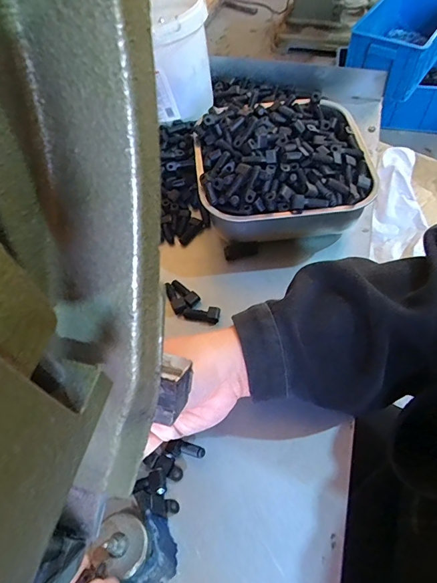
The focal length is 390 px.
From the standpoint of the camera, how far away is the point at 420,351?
0.299 metres

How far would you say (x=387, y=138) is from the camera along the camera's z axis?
1.899m

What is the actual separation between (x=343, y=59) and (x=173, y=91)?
4.833ft

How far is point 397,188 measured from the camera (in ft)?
4.499

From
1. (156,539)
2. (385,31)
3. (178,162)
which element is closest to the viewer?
(156,539)

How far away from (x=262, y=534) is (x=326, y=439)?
8.7 cm

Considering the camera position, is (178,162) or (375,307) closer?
(375,307)

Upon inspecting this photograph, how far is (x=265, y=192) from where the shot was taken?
1.219 feet

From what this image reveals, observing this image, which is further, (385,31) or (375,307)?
(385,31)

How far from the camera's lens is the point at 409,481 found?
11.33 inches

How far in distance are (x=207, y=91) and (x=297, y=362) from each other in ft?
1.328

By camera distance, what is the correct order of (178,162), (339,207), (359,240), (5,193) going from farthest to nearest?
(178,162) → (359,240) → (339,207) → (5,193)

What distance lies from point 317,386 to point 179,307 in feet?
0.514

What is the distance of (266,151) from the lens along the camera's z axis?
0.390m

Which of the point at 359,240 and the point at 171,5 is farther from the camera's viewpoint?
the point at 171,5

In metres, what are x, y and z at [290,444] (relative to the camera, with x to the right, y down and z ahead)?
(0.059, 0.125, 0.320)

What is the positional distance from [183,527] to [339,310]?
200 millimetres

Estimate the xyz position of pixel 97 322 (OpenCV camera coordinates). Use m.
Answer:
(-0.038, 0.010, 0.124)

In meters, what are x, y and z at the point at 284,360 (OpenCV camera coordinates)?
(0.047, 0.049, 0.279)

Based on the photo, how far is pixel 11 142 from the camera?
95mm

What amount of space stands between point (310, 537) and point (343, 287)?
188 millimetres

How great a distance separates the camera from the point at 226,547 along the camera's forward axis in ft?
0.932

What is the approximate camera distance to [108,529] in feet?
0.909
